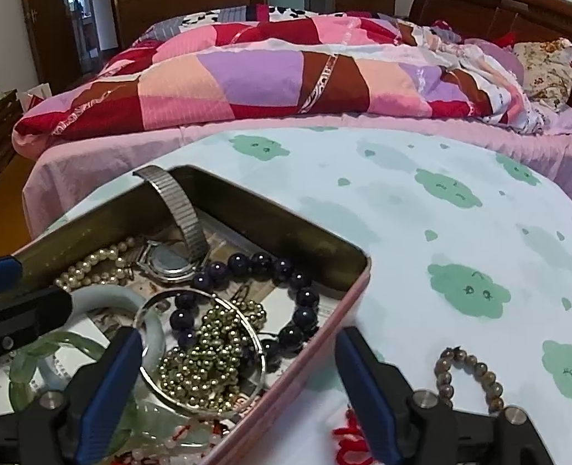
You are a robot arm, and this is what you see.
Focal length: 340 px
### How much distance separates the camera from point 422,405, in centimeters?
I'd estimate 7.4 centimeters.

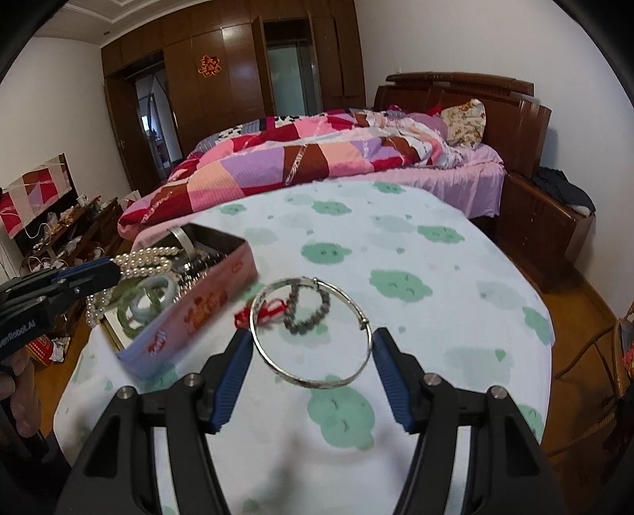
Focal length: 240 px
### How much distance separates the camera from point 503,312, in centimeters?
I'd estimate 19.0 centimeters.

